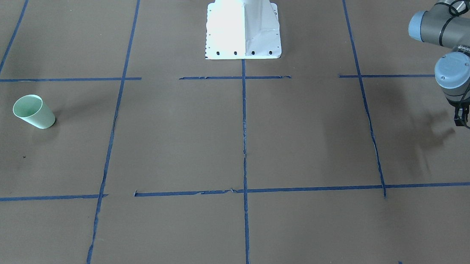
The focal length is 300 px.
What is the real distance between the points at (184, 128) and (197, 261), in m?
0.40
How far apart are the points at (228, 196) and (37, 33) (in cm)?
90.6
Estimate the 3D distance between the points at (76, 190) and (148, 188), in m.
0.20
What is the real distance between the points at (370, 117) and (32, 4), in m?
1.27
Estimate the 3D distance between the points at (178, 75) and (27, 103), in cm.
43.2
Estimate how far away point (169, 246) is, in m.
0.77
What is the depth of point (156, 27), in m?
1.07
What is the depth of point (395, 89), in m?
1.01
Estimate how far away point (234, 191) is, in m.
0.84
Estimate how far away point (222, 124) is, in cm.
92.0
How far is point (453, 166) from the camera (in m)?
0.89
